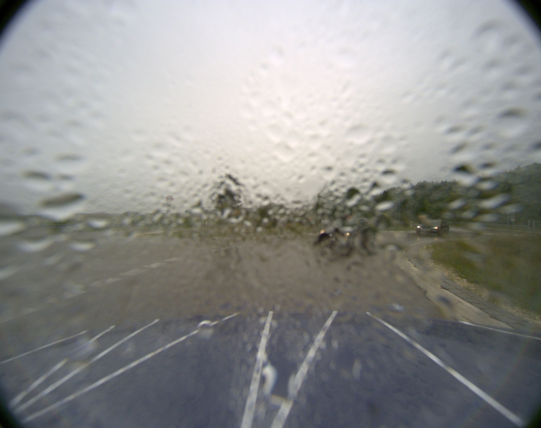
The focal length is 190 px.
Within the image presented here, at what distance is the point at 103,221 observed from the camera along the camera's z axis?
23827 millimetres

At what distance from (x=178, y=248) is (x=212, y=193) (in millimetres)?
11393

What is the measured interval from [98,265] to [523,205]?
5920cm

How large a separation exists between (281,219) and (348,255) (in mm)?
15343

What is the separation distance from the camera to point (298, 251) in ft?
28.3

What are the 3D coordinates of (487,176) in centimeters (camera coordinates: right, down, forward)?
(4761, -881, 4191)

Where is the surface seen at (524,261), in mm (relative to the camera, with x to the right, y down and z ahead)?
(7253, 1303, 5457)

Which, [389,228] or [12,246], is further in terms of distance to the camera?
[389,228]

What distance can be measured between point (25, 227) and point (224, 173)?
17417 millimetres

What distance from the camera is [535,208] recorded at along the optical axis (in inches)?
1589

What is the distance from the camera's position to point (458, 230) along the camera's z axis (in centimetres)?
2564

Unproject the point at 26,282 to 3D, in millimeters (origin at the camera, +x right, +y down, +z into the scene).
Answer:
(-6422, 1733, 4975)

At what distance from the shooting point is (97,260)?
7.47 m

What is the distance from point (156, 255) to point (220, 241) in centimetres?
489

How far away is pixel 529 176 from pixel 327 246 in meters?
50.7

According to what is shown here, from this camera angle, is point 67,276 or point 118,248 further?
point 118,248

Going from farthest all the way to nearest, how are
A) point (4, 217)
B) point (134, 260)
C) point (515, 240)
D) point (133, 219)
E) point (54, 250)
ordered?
point (133, 219), point (4, 217), point (54, 250), point (515, 240), point (134, 260)

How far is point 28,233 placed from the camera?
16.4 m

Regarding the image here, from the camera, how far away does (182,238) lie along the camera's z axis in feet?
46.3

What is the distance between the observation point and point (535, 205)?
3374 centimetres

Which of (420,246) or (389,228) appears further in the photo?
(389,228)

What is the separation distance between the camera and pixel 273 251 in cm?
884

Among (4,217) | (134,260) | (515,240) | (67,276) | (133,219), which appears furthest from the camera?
(133,219)
